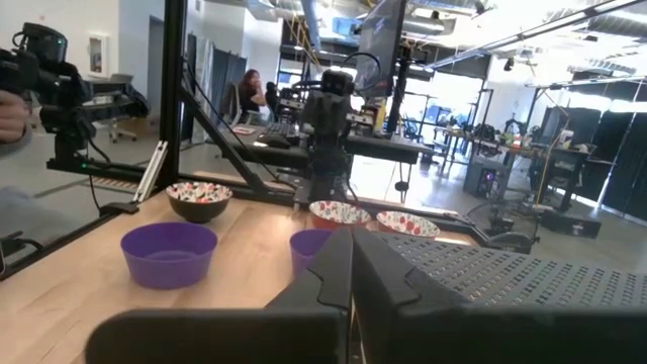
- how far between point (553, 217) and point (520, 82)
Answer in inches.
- around 75.2 in
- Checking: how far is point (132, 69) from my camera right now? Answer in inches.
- around 161.3 in
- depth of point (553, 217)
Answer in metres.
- around 3.681 m
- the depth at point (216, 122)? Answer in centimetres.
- around 83.2 cm
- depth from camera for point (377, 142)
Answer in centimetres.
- around 111.6 cm
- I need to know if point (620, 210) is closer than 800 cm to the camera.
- yes
